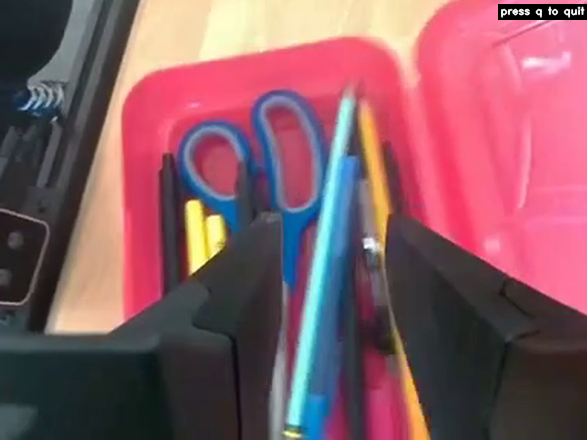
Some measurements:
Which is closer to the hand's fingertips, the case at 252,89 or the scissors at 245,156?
The scissors sits closer.

